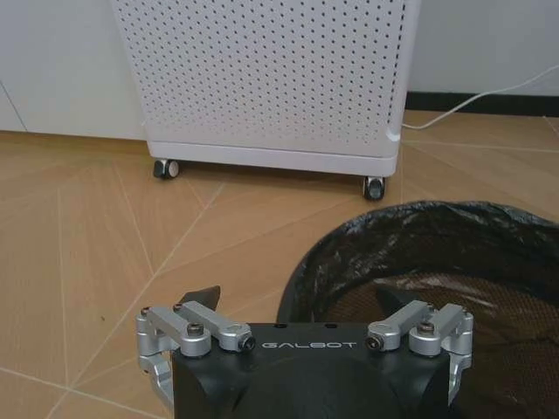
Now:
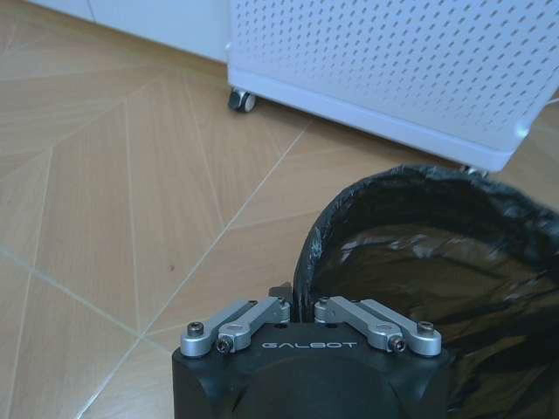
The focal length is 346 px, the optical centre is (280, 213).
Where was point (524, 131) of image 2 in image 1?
[396, 136]
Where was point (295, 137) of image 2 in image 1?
[218, 189]
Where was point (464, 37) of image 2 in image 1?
[321, 74]
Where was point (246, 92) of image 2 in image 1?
[168, 159]
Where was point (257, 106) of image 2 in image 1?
[181, 171]
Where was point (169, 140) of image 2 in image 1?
[100, 213]
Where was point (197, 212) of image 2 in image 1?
[128, 266]
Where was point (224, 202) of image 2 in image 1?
[153, 253]
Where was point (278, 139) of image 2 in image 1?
[202, 193]
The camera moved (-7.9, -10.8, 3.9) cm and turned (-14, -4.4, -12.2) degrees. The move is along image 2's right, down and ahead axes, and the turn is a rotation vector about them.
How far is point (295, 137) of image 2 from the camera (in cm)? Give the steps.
In image 1: (218, 189)
Lens distortion: small
Corrected for the turn = (218, 189) rotated by (14, 4.4, 12.2) degrees = (258, 92)
Parallax in y = 92 - 137 = -45 px
Pixels from centre = 92 - 213 = -121 px
Depth = (focal length · move down - pixels from centre · move ahead) / parallax = (346 · (-10.8) - (-121) · 3.9) / (-45) = (-3736.8 - (-471.9)) / (-45) = -3264.9 / (-45) = 72.6 cm
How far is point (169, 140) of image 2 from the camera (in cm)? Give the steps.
In image 1: (100, 213)
Lens distortion: small
Corrected for the turn = (100, 213) rotated by (14, 4.4, 12.2) degrees = (139, 93)
Parallax in y = 93 - 140 = -47 px
Pixels from centre = 93 - 213 = -120 px
Depth = (focal length · move down - pixels from centre · move ahead) / parallax = (346 · (-10.8) - (-120) · 3.9) / (-47) = (-3736.8 - (-468)) / (-47) = -3268.8 / (-47) = 69.5 cm
